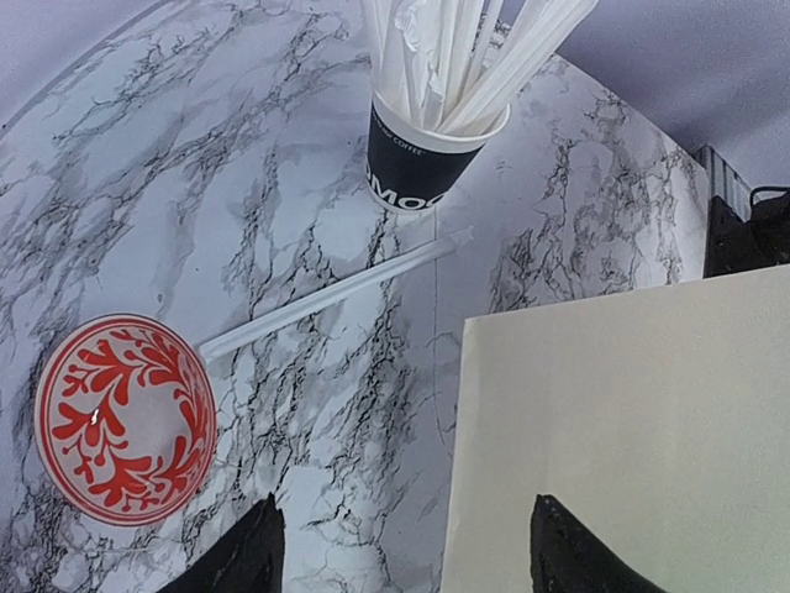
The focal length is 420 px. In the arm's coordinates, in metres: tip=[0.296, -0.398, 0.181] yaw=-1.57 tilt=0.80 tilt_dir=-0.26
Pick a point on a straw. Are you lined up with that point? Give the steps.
Straw: pixel (224, 345)
Going straight down, the gripper lands at: (340, 476)
Error right in the image ≈ -0.078 m
Error up in the image ≈ 0.080 m
Image right, in the arm's axes = (cos(yaw), sin(yaw)) = (cos(-1.57), sin(-1.57)) = (0.001, -1.000)
Image up, in the arm's axes = (-sin(yaw), cos(yaw)) = (1.000, 0.001)
Move = error right × image right + error up × image up = -0.078 × (0.001, -1.000) + 0.080 × (1.000, 0.001) = (0.080, 0.078) m
Target = tip + move = (0.296, -0.398) + (0.080, 0.078) = (0.376, -0.320) m
Distance to move = √(0.080² + 0.078²) = 0.112 m
Lined up (within 0.02 m)? 0.112 ≥ 0.02, so no
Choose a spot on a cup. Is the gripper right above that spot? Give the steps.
Cup: pixel (412, 166)
Going straight down, the gripper lands at: (340, 476)
Error right in the image ≈ 0.033 m
Error up in the image ≈ 0.185 m
Image right, in the arm's axes = (cos(yaw), sin(yaw)) = (cos(-1.57), sin(-1.57)) = (0.001, -1.000)
Image up, in the arm's axes = (-sin(yaw), cos(yaw)) = (1.000, 0.001)
Move = error right × image right + error up × image up = 0.033 × (0.001, -1.000) + 0.185 × (1.000, 0.001) = (0.185, -0.033) m
Target = tip + move = (0.296, -0.398) + (0.185, -0.033) = (0.481, -0.431) m
Distance to move = √(0.185² + (-0.033)²) = 0.188 m
Lined up (within 0.02 m)? 0.188 ≥ 0.02, so no
